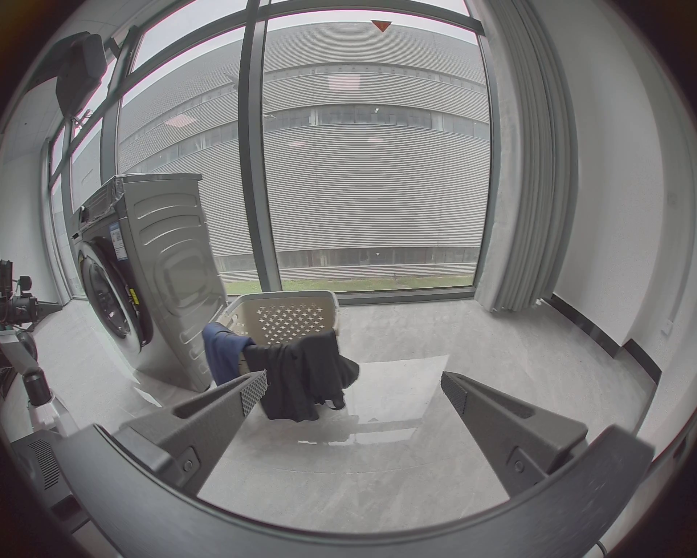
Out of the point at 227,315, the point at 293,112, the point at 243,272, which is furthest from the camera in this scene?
the point at 243,272

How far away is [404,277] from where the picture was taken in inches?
49.75

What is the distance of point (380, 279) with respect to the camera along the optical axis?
1.263 m

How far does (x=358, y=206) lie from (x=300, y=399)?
0.985 metres

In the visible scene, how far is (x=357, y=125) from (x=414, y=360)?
1238 millimetres

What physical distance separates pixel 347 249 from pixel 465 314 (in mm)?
857

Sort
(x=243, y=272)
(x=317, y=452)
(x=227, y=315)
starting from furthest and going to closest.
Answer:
1. (x=243, y=272)
2. (x=227, y=315)
3. (x=317, y=452)

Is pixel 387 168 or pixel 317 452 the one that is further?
pixel 387 168

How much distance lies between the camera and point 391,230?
1.127 m

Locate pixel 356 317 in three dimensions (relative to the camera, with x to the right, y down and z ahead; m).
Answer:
(0.048, 0.228, 1.108)

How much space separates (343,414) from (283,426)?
0.209 metres

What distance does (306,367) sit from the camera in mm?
456

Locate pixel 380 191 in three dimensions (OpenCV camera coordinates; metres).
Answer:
(0.183, -0.505, 1.030)

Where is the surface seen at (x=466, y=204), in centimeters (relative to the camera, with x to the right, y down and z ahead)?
(76.6, -48.4, 106.0)

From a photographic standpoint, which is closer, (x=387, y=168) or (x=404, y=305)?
(x=387, y=168)

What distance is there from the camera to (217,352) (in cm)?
41.5

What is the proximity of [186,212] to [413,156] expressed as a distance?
1157mm

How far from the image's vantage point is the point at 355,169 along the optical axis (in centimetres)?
97.5

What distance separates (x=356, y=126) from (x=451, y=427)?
55.98 inches

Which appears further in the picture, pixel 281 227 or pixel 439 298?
pixel 439 298

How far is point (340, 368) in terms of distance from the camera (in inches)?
18.84

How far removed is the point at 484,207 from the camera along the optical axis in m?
1.065

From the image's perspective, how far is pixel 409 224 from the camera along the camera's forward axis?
111.5cm
